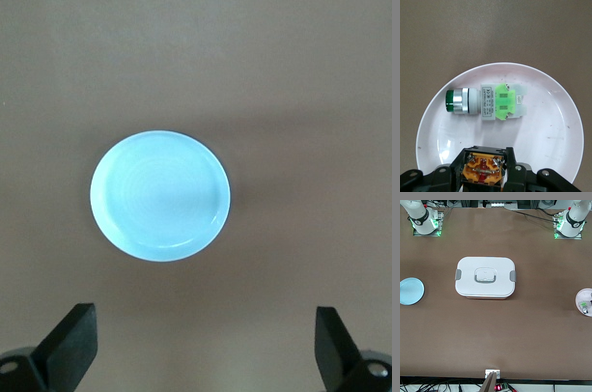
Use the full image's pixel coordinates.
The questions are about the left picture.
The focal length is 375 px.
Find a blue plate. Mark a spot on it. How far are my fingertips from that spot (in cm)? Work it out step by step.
Where the fingertips would meet: pixel (209, 315), depth: about 16.4 cm
Blue plate: pixel (161, 195), depth: about 51.4 cm
Ahead = object depth - fingertip depth = 51.4 - 16.4 = 35.0 cm
Right of the fingertips: about -8.9 cm
Down from the fingertips: about -3.7 cm
Straight-line distance = sqrt(ahead^2 + right^2 + down^2) = sqrt(35.0^2 + (-8.9)^2 + (-3.7)^2) = 36.3 cm
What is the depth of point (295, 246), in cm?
56.0
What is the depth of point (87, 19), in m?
0.447
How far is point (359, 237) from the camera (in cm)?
56.8
